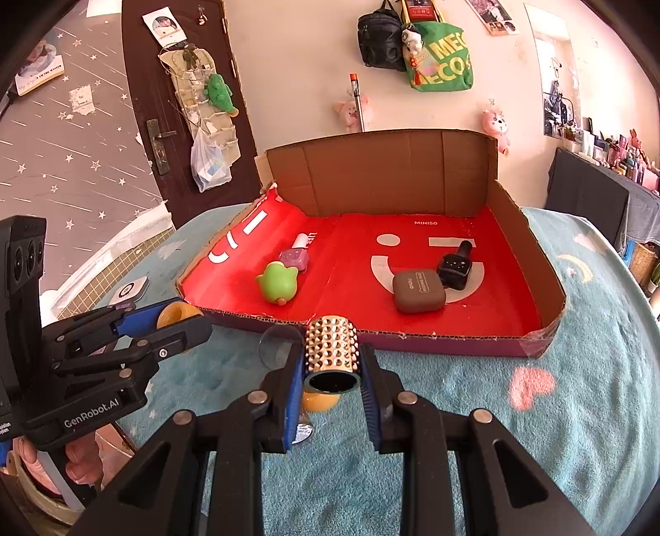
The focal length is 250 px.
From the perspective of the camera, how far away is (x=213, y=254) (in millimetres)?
286

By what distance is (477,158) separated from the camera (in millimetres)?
276

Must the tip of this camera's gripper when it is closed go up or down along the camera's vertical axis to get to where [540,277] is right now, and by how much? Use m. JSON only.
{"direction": "up", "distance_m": 0.043}

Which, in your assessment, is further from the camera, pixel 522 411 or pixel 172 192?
pixel 172 192

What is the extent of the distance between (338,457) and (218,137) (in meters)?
1.344

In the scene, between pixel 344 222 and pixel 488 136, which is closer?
pixel 488 136

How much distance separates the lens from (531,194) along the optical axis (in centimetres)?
106.8

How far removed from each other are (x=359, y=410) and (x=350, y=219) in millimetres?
295

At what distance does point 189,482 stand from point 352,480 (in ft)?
0.398

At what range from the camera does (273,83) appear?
3.463 ft

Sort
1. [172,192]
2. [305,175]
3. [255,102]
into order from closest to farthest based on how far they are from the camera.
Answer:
[305,175]
[172,192]
[255,102]

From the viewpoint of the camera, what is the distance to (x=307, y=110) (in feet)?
3.741

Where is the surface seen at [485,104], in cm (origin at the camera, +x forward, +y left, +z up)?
(85.2, -78.5, 92.4)

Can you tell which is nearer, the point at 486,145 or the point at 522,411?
the point at 522,411

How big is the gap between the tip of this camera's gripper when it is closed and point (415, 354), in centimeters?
9.5

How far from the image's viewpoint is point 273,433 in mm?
64

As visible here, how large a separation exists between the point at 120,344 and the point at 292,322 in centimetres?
23.2

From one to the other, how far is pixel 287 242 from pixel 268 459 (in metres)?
0.293

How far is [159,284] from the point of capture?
1.215 feet

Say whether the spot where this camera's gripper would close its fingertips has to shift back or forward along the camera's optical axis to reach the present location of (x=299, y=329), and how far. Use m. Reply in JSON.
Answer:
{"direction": "forward", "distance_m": 0.062}

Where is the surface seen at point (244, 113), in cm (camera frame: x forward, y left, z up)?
(117.3, 51.0, 101.7)

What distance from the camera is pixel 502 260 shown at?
9.38 inches

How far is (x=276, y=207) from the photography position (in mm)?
398

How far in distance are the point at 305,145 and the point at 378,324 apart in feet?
0.946

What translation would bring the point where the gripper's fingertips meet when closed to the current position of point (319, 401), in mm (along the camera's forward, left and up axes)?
(37, 9, -45)

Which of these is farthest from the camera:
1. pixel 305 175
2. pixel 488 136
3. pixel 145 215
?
pixel 145 215

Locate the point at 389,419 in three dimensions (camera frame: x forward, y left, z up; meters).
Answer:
(0.069, -0.018, -0.041)
